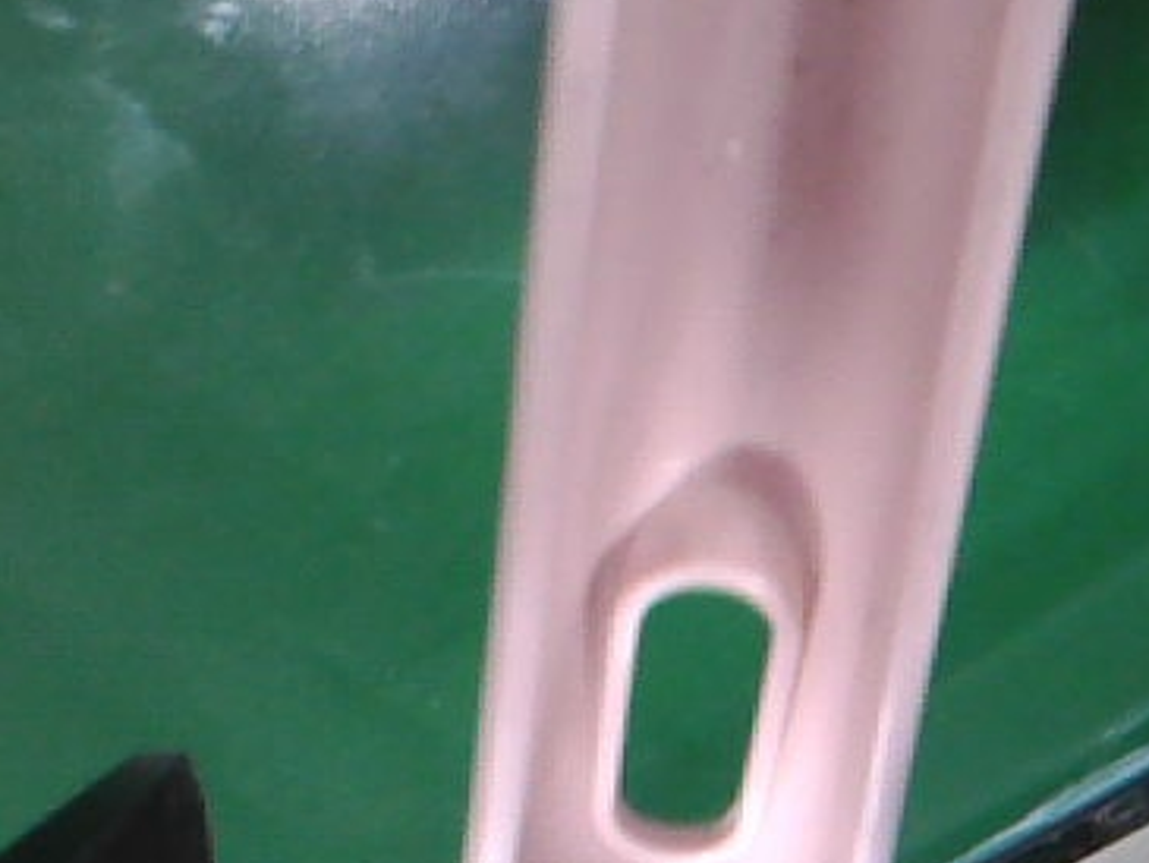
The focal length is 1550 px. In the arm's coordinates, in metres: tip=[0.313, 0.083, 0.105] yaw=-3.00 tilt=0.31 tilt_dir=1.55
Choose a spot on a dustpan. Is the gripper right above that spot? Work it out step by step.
Dustpan: pixel (753, 250)
Spot straight below the gripper: (718, 799)
Offset right in the picture ≈ 0.001 m
Offset up in the picture ≈ 0.027 m
Picture right, in the arm's axes = (cos(yaw), sin(yaw)) = (cos(-3.00), sin(-3.00)) = (-0.990, -0.141)
Picture up, in the arm's axes = (-sin(yaw), cos(yaw)) = (0.141, -0.990)
Move = offset right × picture right + offset up × picture up = 0.001 × (-0.990, -0.141) + 0.027 × (0.141, -0.990) = (0.003, -0.027) m
Goal = tip + move = (0.313, 0.083) + (0.003, -0.027) = (0.316, 0.056) m
Distance to move = √(0.003² + (-0.027)²) = 0.027 m
Lined up (within 0.02 m)? 0.027 ≥ 0.02, so no
